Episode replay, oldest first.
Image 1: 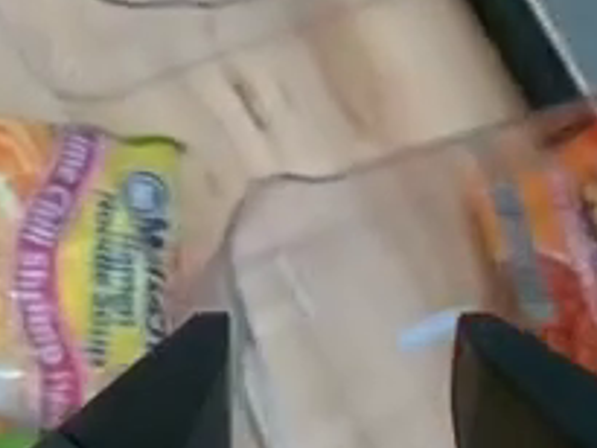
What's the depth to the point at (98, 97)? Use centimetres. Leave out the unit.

41.5

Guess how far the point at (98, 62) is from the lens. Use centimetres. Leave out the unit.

42.0

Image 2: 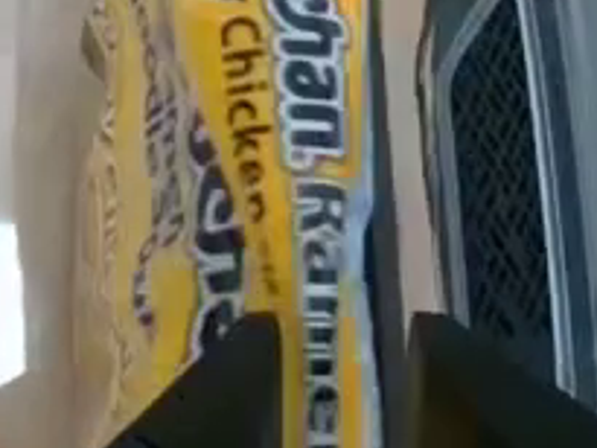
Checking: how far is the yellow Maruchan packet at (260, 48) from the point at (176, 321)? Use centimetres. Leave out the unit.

4.0

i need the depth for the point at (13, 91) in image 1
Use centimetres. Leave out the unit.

40.0

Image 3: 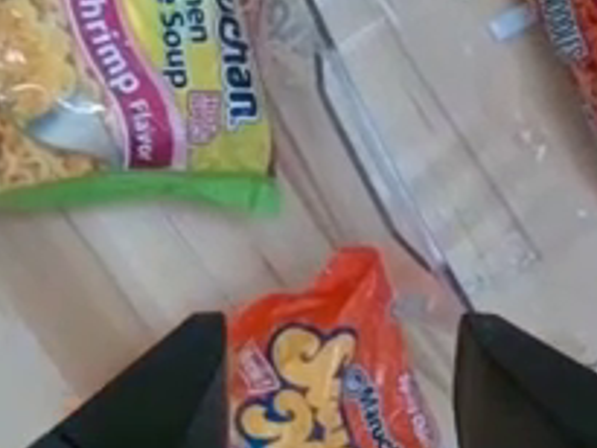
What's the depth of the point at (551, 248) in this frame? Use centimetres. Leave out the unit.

40.2

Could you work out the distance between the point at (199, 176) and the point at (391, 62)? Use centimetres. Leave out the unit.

10.1

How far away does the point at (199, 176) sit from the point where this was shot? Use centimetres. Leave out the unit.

33.5

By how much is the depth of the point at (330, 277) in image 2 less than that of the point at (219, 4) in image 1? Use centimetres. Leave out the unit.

33.7

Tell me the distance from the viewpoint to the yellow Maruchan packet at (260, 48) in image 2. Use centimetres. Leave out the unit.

11.9

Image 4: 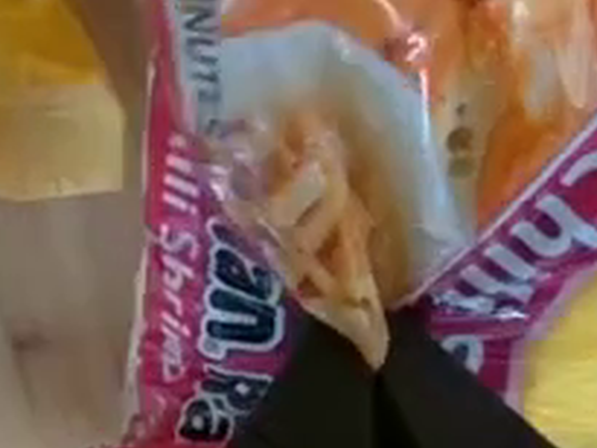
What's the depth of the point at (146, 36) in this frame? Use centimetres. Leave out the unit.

11.7

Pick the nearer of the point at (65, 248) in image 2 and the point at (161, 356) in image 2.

point at (161, 356) in image 2

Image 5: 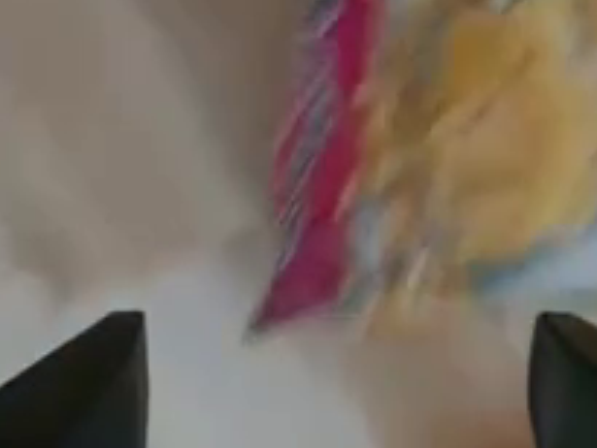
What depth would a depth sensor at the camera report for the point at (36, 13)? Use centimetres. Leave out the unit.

16.1

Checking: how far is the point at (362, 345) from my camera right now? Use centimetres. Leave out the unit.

21.0

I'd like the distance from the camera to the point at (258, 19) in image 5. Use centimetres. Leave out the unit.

16.7

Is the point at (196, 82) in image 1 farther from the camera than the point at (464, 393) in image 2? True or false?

True

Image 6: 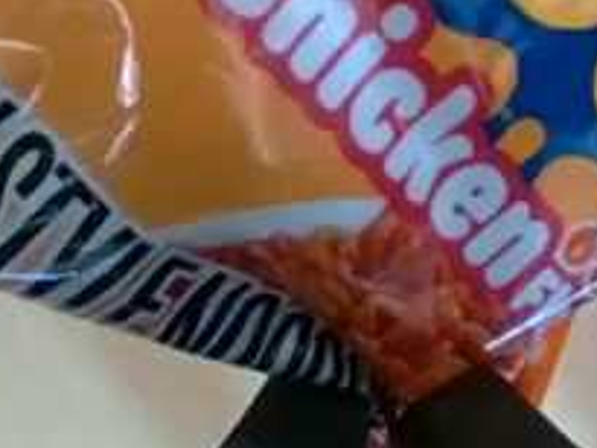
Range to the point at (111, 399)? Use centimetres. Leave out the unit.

28.1

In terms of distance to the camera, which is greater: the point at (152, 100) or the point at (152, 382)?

point at (152, 382)

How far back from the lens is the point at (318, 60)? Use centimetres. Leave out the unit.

7.3

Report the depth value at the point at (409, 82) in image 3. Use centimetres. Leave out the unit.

38.8

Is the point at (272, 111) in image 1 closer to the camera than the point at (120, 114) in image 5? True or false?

False

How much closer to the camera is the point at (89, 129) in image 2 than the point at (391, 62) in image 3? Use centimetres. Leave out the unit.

15.2

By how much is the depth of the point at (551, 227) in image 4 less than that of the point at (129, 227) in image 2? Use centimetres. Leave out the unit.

5.2

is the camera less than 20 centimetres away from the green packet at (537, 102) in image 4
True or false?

True

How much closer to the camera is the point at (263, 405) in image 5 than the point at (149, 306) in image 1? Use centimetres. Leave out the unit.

14.7

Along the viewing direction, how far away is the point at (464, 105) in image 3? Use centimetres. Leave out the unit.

39.4

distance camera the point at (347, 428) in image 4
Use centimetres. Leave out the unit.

7.5

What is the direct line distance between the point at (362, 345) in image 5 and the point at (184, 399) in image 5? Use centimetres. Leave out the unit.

4.2

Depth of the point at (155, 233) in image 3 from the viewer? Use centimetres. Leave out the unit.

35.6

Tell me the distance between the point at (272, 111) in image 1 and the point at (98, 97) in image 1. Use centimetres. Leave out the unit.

8.4

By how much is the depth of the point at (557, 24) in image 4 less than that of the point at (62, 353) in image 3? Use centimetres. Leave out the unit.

25.8

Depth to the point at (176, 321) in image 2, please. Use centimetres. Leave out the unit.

13.1

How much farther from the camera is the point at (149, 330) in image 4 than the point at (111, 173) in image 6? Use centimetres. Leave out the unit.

3.2

